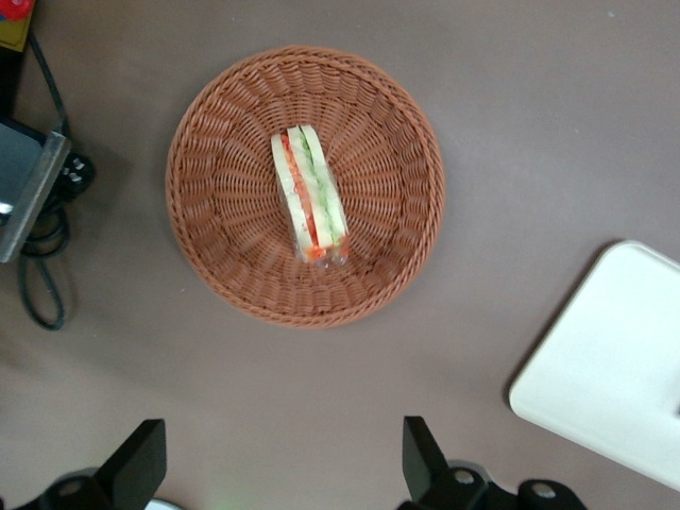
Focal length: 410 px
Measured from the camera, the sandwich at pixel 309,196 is 38.7 centimetres away.
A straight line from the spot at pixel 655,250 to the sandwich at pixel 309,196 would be 43.2 centimetres long.
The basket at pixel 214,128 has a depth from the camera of 43.7 centimetres.
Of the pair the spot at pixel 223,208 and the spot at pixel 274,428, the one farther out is the spot at pixel 274,428.
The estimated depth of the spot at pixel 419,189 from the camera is 44.6 centimetres.
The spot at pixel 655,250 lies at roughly 50.2 centimetres from the camera.
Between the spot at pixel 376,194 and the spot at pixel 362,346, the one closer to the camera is the spot at pixel 376,194.
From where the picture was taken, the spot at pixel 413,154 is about 43.6 centimetres away.
